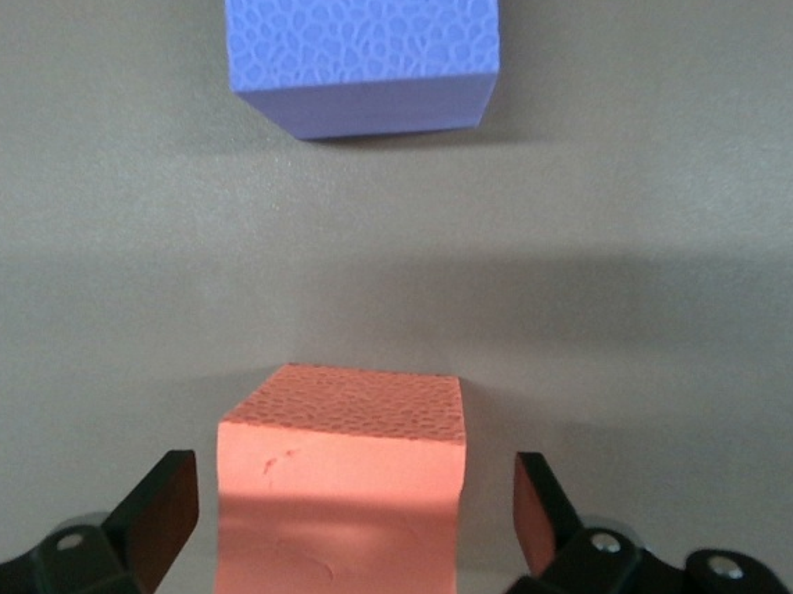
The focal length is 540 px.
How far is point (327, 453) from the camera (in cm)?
12.3
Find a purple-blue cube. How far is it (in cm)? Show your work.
Pixel: (360, 31)
Edge pixels: (227, 40), (500, 40)
Apparent span = 500 - 227 = 273 px
Actual span ≈ 6.0 cm
Depth = focal length × actual span / apparent span = 540 × 6.0 / 273 = 11.9 cm
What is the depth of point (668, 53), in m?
0.168
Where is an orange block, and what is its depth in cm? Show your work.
Pixel: (343, 494)
Edge pixels: (218, 484), (461, 490)
Apparent span = √((461 - 218)² + (490 - 484)²) = 243 px
Actual span ≈ 5.6 cm
Depth = focal length × actual span / apparent span = 540 × 5.6 / 243 = 12.4 cm
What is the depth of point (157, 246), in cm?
18.5
